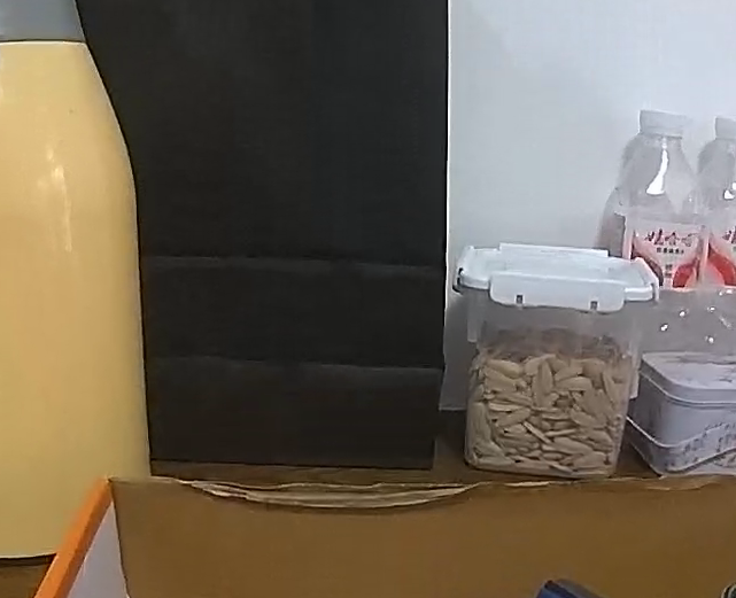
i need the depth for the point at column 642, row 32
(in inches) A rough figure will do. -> 23 inches
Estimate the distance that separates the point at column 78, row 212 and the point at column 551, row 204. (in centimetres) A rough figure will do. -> 35 centimetres
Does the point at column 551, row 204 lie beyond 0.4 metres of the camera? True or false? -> true
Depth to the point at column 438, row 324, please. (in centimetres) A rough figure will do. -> 51 centimetres
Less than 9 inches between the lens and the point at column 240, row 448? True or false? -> false
